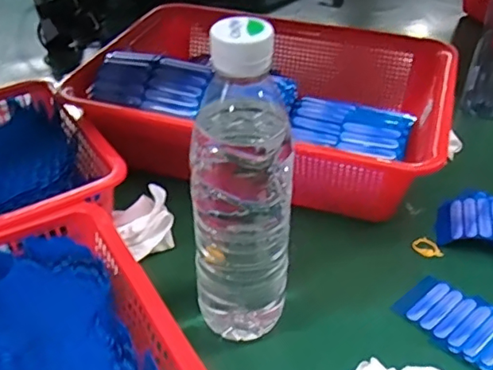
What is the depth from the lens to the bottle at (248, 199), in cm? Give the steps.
Edge pixels: (241, 17), (241, 342)
Actual span across the line of sight: about 21.0 cm
Span in the image = 342 - 17 = 325 px
Focal length: about 550 px
Distance = focal length * actual span / span in the image = 550 * 21.0 / 325 = 35.5 cm
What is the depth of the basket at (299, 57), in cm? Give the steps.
Edge pixels: (59, 84), (450, 140)
Actual span across the line of sight: about 41.3 cm
Span in the image = sqrt((450 - 59)^2 + (140 - 84)^2) = 395 px
Distance = focal length * actual span / span in the image = 550 * 41.3 / 395 = 57.5 cm
